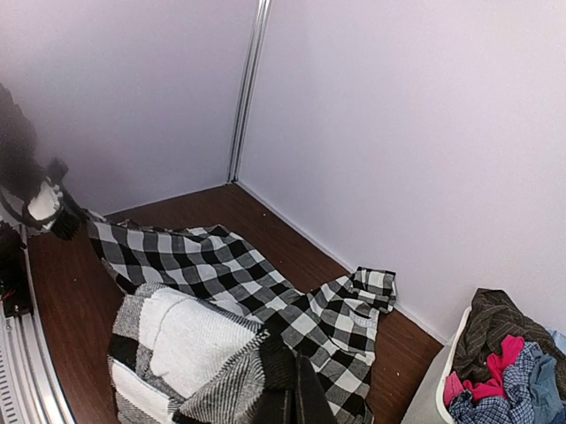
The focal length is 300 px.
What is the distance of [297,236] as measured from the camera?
0.86 m

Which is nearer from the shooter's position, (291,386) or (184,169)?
(291,386)

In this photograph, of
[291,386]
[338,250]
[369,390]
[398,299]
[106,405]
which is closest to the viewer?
[291,386]

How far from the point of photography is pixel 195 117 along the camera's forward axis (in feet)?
2.78

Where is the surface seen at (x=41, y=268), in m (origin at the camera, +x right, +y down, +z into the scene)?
(-0.563, 0.134, 0.516)

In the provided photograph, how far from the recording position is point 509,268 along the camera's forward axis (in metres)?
0.50

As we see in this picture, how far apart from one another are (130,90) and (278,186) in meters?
0.53

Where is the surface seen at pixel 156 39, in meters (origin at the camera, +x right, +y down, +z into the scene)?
(-0.331, -0.434, 0.626)

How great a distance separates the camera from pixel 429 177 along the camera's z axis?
599mm

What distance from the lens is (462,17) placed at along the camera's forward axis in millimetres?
444

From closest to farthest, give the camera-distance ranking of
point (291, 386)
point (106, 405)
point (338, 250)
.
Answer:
point (291, 386) < point (106, 405) < point (338, 250)

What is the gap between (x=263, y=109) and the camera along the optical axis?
909mm

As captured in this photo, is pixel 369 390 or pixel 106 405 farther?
pixel 369 390

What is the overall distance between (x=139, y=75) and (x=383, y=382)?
35.50 inches

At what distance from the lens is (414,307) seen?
0.69m

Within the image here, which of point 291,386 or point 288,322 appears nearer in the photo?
point 291,386

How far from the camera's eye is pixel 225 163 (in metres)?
1.04

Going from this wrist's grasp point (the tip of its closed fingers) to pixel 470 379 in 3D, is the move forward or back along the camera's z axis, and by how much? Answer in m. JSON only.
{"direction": "forward", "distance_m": 0.260}

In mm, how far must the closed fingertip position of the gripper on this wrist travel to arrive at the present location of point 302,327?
525

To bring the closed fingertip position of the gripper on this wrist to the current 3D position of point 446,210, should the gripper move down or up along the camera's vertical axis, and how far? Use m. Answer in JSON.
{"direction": "up", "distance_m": 0.054}

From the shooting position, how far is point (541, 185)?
1.400 ft

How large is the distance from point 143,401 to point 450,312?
706 millimetres

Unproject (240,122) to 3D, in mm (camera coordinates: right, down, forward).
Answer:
(-159, -296, 974)

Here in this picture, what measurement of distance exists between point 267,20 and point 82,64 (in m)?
0.56

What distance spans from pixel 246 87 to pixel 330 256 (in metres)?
0.59

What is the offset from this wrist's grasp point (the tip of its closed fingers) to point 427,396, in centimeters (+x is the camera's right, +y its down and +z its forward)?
(21.9, 23.8, 28.1)

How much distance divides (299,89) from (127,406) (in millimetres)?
820
